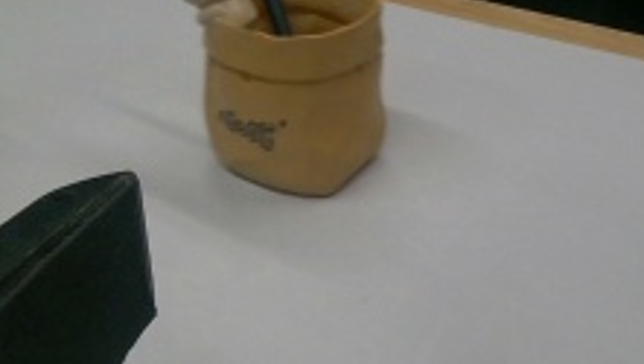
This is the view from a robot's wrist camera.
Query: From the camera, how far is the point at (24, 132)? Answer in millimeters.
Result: Roughly 356 millimeters.
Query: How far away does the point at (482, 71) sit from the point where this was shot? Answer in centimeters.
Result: About 38.6 centimeters from the camera.
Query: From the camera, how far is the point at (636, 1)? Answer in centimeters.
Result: Roughly 159.5 centimeters.
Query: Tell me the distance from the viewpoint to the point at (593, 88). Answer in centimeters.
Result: Somewhere near 35.7 centimeters.
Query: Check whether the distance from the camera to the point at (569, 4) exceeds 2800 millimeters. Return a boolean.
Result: false
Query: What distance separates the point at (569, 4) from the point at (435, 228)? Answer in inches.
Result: Close to 63.9 inches.
